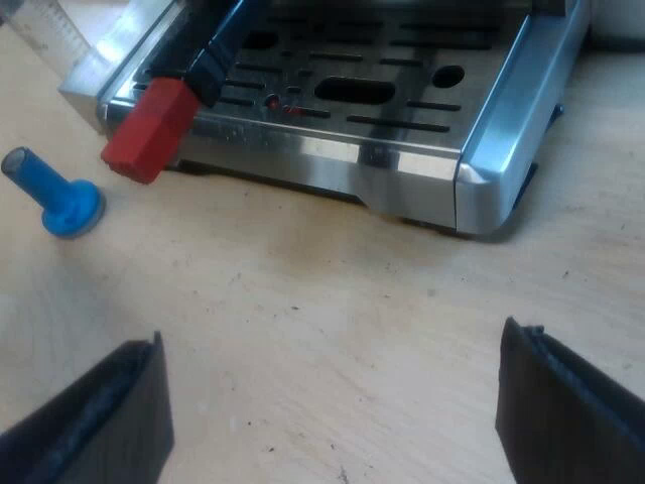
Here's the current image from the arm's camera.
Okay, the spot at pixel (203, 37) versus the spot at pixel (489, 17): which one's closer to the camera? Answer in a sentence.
Of the spot at pixel (203, 37) and the spot at pixel (489, 17), the shallower in depth is the spot at pixel (203, 37).
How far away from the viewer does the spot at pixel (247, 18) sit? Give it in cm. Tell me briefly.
The depth of the spot at pixel (247, 18) is 29.5 centimeters.
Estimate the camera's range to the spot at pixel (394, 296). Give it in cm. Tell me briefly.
The spot at pixel (394, 296) sits 35.9 centimeters from the camera.
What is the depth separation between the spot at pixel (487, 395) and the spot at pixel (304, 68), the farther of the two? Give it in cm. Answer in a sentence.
The extra depth of the spot at pixel (304, 68) over the spot at pixel (487, 395) is 9.9 centimeters.
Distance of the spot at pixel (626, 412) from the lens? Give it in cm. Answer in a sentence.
The distance between the lens and the spot at pixel (626, 412) is 8.0 centimeters.
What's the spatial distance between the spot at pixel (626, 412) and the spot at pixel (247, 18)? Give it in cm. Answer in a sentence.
distance from the spot at pixel (626, 412) to the spot at pixel (247, 18) is roughly 26.4 centimeters
